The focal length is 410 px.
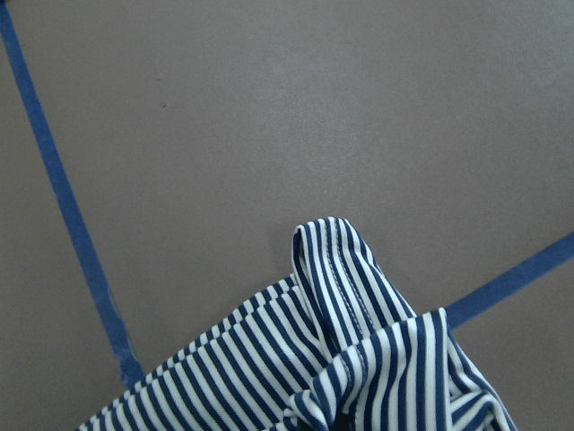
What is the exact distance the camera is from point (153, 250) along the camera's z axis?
221mm

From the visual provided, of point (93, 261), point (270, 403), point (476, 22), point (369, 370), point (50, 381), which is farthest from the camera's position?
point (476, 22)

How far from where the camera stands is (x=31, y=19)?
0.967 feet

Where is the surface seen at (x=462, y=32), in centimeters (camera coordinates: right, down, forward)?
(10.7, -11.1, 25.3)

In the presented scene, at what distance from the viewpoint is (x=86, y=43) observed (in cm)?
28.1

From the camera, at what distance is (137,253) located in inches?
8.71

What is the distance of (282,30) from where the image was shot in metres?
0.268

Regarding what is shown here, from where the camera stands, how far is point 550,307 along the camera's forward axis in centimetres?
19.1

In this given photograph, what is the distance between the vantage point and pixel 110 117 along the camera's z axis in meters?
0.257

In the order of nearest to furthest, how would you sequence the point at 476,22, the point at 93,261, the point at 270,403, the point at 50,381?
the point at 270,403 → the point at 50,381 → the point at 93,261 → the point at 476,22

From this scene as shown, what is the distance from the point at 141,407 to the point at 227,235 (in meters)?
0.089

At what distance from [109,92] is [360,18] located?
0.166 metres

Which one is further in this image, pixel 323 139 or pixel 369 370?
pixel 323 139

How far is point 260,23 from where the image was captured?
272 millimetres

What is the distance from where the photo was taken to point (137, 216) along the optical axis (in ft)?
0.753

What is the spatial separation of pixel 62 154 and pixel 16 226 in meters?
0.049

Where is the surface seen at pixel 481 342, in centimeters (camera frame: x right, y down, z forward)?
(8.8, 5.8, 18.8)

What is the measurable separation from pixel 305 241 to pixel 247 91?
0.364 feet

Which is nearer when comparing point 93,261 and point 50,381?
point 50,381

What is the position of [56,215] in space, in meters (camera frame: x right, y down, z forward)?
(-0.131, 0.001, 0.235)

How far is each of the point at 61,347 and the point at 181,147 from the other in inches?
4.84

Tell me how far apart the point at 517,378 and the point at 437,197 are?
0.299 ft

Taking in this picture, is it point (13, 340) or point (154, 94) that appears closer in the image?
point (13, 340)
